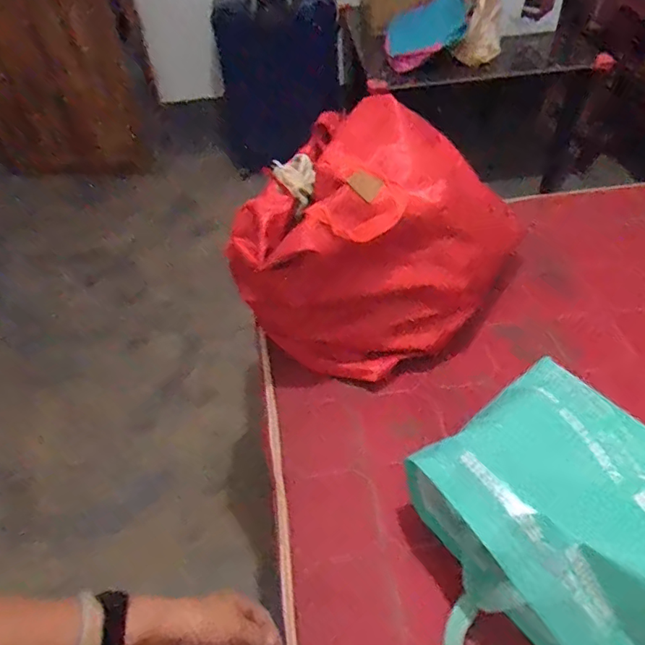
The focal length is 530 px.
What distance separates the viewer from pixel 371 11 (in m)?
2.342

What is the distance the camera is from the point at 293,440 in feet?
3.064

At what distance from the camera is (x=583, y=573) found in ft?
1.747

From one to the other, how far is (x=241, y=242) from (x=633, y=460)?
61.0 centimetres

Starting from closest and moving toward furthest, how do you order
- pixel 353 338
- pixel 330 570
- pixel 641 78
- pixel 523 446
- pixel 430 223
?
1. pixel 523 446
2. pixel 330 570
3. pixel 430 223
4. pixel 353 338
5. pixel 641 78

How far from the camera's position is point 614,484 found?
1.984ft

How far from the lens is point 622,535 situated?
0.568 m

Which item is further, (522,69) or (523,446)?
(522,69)

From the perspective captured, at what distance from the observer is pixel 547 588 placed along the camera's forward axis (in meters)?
0.539

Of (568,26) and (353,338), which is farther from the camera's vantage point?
(568,26)

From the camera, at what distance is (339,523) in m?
0.755

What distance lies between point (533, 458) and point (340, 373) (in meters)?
0.378

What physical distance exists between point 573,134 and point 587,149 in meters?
0.100

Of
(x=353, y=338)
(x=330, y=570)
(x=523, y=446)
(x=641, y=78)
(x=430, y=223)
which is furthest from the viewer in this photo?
(x=641, y=78)

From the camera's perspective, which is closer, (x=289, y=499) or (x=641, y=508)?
(x=641, y=508)

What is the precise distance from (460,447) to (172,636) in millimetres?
363

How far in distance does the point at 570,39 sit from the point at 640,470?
7.033 feet

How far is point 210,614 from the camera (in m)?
0.512

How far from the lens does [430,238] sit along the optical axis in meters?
0.806

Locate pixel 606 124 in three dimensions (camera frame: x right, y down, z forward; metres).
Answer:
(1.136, -0.792, 2.099)

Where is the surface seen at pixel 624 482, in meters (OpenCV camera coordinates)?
(0.349, 0.185, 0.607)

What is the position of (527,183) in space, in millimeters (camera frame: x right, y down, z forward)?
(879, -598, 2251)

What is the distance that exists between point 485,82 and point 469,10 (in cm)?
25.5
